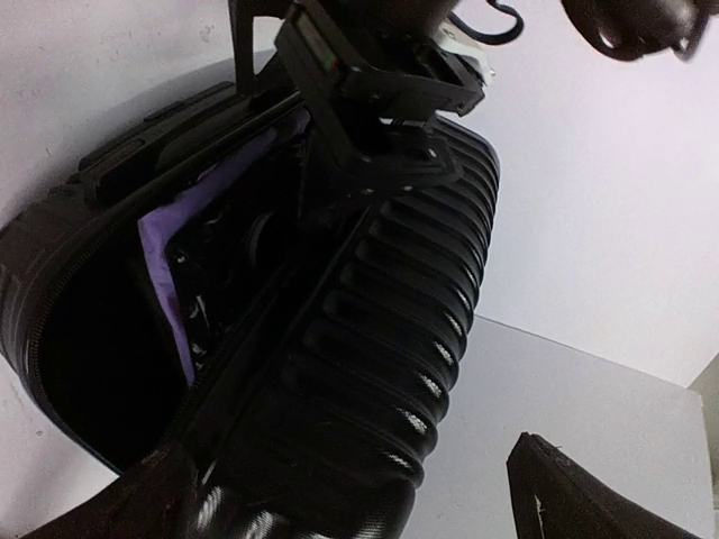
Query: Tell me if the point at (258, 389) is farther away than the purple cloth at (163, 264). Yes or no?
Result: no
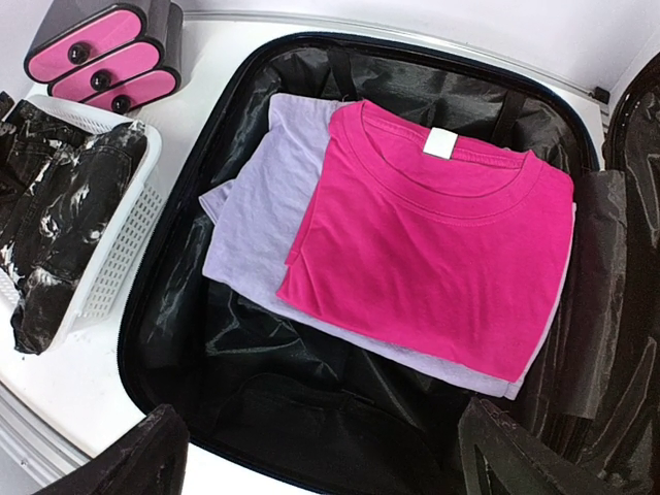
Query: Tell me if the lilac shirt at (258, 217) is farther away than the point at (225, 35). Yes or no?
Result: no
